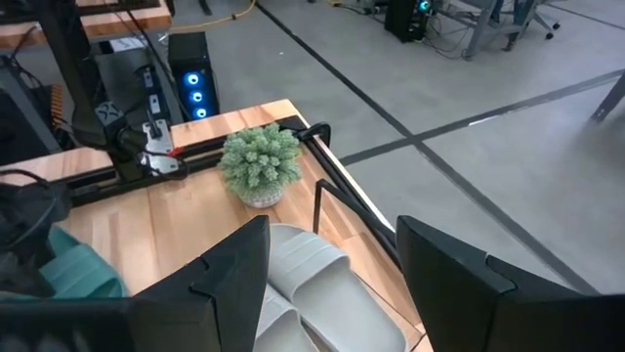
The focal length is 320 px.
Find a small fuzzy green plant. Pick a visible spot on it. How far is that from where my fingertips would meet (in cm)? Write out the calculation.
Where the fingertips would meet: pixel (341, 228), depth ≈ 10.9 cm
Small fuzzy green plant: pixel (260, 160), depth ≈ 52.3 cm
Forward = object depth - fingertip depth = 52.3 - 10.9 = 41.4 cm
Right of the fingertips ≈ -9.3 cm
Down from the fingertips ≈ -4.0 cm
Distance = sqrt(forward^2 + right^2 + down^2) = sqrt(41.4^2 + (-9.3)^2 + (-4.0)^2) = 42.6 cm
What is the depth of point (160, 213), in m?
0.592
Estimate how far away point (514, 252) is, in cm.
157.4
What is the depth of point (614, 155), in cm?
211.2
